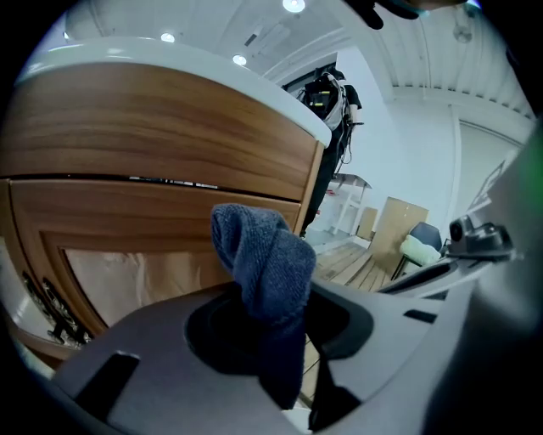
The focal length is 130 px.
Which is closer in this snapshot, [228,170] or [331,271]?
[228,170]

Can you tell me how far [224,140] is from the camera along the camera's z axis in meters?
0.075

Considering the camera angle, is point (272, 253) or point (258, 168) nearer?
point (272, 253)

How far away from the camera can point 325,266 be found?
0.919 metres

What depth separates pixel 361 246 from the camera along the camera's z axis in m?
1.614

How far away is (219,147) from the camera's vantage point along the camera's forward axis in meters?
0.075

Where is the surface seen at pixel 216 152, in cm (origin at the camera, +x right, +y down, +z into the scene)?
(-3.7, -4.3, 7.5)

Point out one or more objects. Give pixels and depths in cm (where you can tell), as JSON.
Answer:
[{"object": "cloth", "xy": [265, 263], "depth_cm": 6.1}, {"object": "panelled cabinet door", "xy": [143, 254]}]

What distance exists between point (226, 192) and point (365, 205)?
84.69 inches

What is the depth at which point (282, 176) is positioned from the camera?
11.4 centimetres

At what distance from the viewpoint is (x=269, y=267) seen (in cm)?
6.1

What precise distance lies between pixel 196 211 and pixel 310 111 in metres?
0.141

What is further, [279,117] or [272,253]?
[279,117]

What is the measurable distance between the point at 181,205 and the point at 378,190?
2.240 m

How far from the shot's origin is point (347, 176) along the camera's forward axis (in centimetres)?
146.8

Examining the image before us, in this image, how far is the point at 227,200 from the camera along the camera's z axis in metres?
0.091

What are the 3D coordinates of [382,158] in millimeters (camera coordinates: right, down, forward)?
(1659, -894, 1499)

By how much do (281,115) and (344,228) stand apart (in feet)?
6.454
